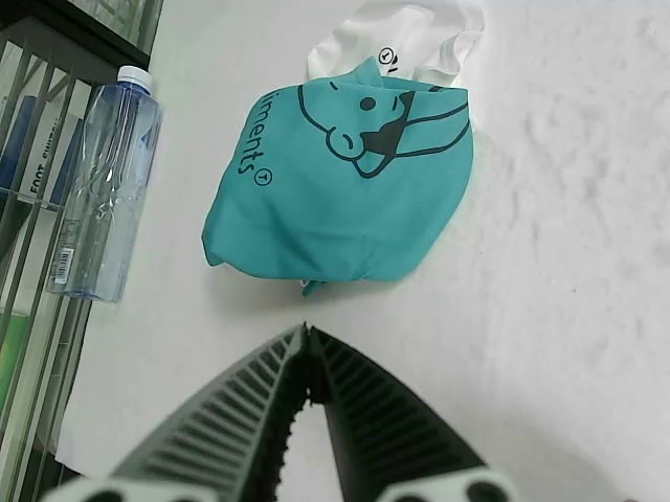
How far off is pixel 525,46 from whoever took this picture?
0.299 meters
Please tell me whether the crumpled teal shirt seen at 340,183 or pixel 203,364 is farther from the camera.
Pixel 203,364
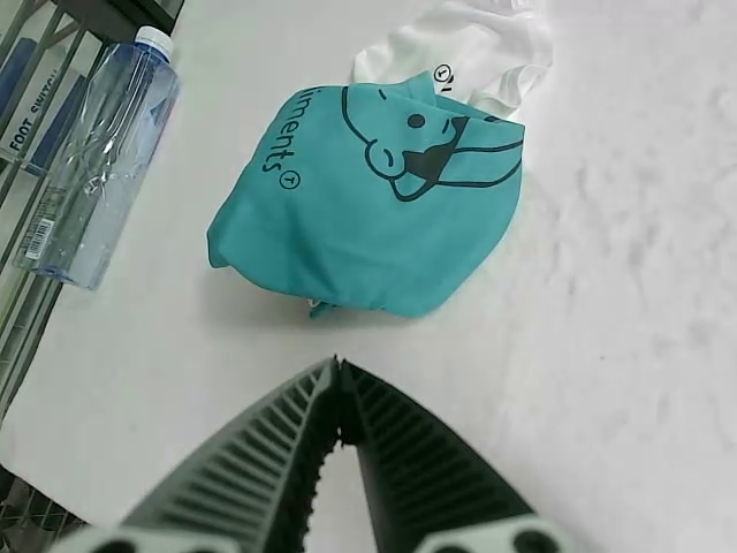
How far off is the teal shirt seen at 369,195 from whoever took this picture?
0.296 meters
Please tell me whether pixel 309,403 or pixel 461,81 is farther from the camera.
Pixel 461,81
